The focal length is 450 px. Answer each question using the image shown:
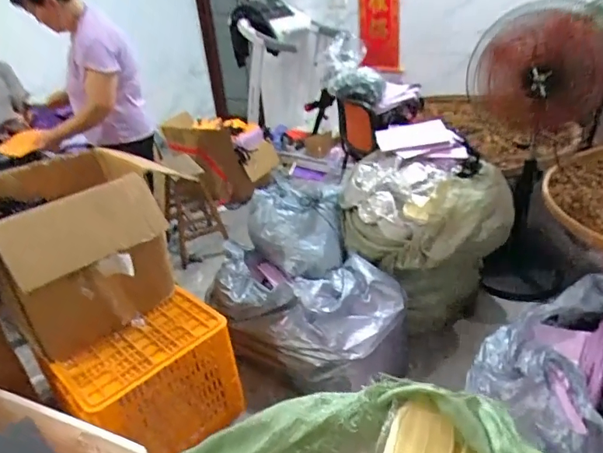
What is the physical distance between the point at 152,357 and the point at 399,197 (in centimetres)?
97.5

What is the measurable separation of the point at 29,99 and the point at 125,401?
1.929m

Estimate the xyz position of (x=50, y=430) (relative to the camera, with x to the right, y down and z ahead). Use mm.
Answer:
(-651, 530, 1175)

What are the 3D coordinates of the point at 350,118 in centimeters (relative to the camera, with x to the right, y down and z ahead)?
(24.5, -53.4, 224.7)

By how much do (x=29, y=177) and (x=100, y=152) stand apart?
23.5 cm

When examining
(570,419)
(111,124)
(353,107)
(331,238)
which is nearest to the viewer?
(570,419)

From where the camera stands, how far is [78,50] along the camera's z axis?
5.901ft

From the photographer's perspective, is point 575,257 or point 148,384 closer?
point 148,384

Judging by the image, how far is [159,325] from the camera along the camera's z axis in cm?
140.3

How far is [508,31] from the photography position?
167.8 centimetres

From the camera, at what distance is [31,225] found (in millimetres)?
1135

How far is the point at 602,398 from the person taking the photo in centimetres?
127.3

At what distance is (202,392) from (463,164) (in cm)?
121.1

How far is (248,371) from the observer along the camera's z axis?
1.619 meters

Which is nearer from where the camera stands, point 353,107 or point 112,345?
point 112,345

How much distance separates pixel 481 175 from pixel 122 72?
58.45 inches

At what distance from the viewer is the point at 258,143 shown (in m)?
2.920

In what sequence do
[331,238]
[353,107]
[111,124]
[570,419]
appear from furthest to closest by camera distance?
[353,107] → [111,124] → [331,238] → [570,419]

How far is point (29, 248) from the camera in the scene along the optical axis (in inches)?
45.28

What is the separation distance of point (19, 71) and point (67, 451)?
1946mm

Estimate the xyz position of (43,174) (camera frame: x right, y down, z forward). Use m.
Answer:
(-0.851, -0.170, 1.490)

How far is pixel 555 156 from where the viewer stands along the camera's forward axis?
2.044 m

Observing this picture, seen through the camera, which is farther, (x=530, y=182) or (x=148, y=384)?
(x=530, y=182)
